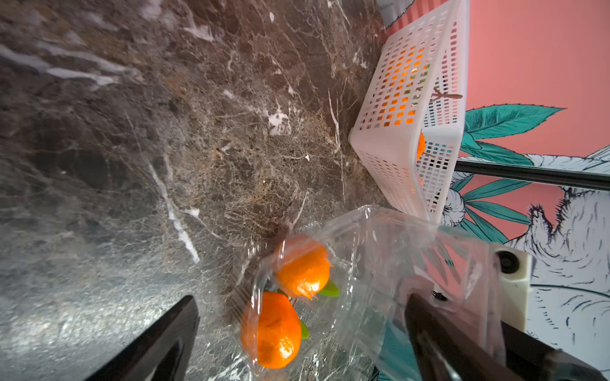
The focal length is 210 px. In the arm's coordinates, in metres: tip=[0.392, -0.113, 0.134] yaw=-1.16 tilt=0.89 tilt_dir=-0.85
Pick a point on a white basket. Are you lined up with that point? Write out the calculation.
White basket: at (424, 52)
Going straight down, the gripper lands at: (187, 230)
Offset right in the picture ≈ 0.269 m
Offset up in the picture ≈ 0.163 m
Picture right, in the arm's axes = (cos(yaw), sin(yaw)) = (cos(-1.16), sin(-1.16)) = (0.399, -0.917)
Picture up, in the arm's axes = (-sin(yaw), cos(yaw)) = (0.917, 0.399)
Move = offset right * picture right + offset up * picture up = 0.269 * (0.399, -0.917) + 0.163 * (0.917, 0.399) = (0.257, -0.182) m
Target = tip + move = (0.392, -0.113) + (0.257, -0.182) = (0.649, -0.295) m
Length of the move = sqrt(0.257^2 + (-0.182)^2) = 0.315 m
Lined up (within 0.02 m)? 0.315 >= 0.02, so no
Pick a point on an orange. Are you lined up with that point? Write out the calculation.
Orange: at (278, 330)
Going straight down, the gripper lands at: (187, 230)
Offset right in the picture ≈ 0.046 m
Offset up in the picture ≈ -0.088 m
Picture right, in the arm's axes = (cos(yaw), sin(yaw)) = (cos(-1.16), sin(-1.16)) = (0.399, -0.917)
Picture up, in the arm's axes = (-sin(yaw), cos(yaw)) = (0.917, 0.399)
Move = offset right * picture right + offset up * picture up = 0.046 * (0.399, -0.917) + (-0.088) * (0.917, 0.399) = (-0.062, -0.077) m
Target = tip + move = (0.392, -0.113) + (-0.062, -0.077) = (0.330, -0.190) m
Length of the move = sqrt((-0.062)^2 + (-0.077)^2) = 0.099 m
Lined up (within 0.02 m)? 0.099 >= 0.02, so no
